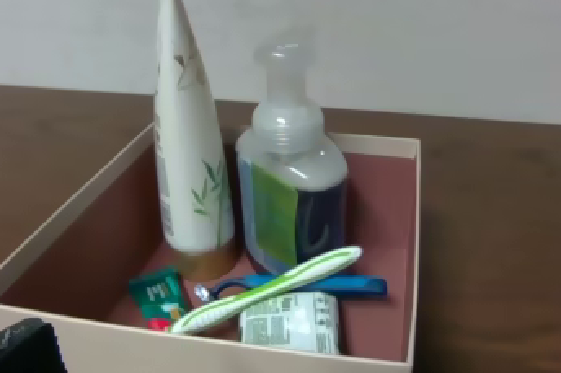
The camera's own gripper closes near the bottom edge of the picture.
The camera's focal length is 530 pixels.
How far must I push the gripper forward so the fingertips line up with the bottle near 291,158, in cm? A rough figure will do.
Approx. 20 centimetres.
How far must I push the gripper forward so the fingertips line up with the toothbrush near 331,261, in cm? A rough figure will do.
Approx. 19 centimetres.
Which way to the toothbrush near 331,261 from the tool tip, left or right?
My answer: right.
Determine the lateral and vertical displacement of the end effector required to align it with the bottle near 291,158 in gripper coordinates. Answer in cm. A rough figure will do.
Shift 1 centimetre left and 4 centimetres down.
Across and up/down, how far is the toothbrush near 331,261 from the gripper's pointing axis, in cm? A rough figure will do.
It's 1 centimetre right and 10 centimetres down.
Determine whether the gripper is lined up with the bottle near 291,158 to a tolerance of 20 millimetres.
No
